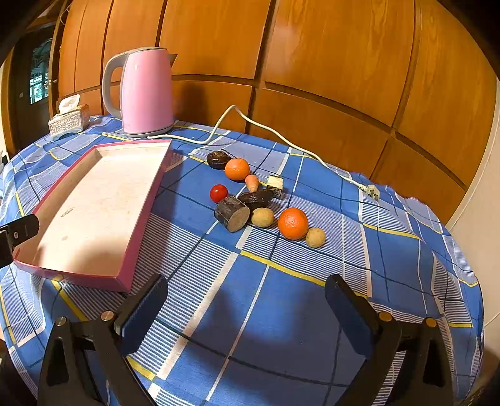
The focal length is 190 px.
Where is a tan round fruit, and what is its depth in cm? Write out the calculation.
Position in the image: (316, 237)
Opposite edges: (315, 227), (315, 247)
Apparent span = 247 - 227 = 20 px
Physical span ≈ 2.5 cm
Depth = focal length * physical span / apparent span = 190 * 2.5 / 20 = 23.8 cm
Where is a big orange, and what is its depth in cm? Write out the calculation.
Position in the image: (292, 221)
Opposite edges: (282, 212), (304, 234)
Apparent span = sqrt((304 - 282)^2 + (234 - 212)^2) = 31 px
Physical span ≈ 3.8 cm
Depth = focal length * physical span / apparent span = 190 * 3.8 / 31 = 23.3 cm
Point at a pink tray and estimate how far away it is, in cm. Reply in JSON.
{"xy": [92, 215], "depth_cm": 19.5}
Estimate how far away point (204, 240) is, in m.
0.213
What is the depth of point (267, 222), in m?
0.236
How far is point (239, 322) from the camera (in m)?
0.149
